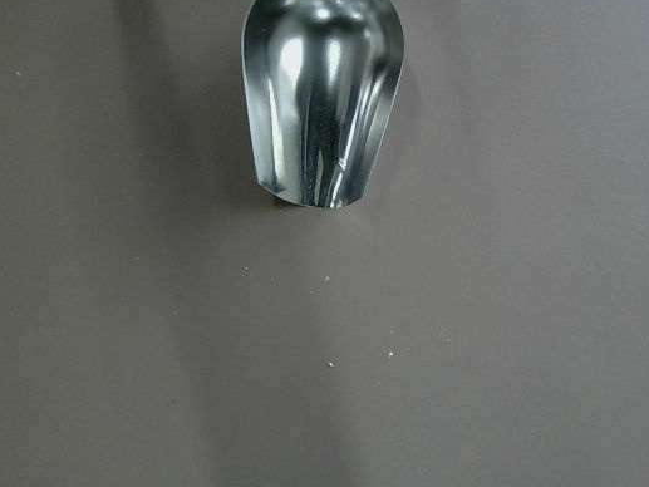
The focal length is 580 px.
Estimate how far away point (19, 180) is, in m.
0.386
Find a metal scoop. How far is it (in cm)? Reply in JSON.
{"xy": [323, 99], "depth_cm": 35.8}
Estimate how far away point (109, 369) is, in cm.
38.1
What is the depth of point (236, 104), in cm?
38.6
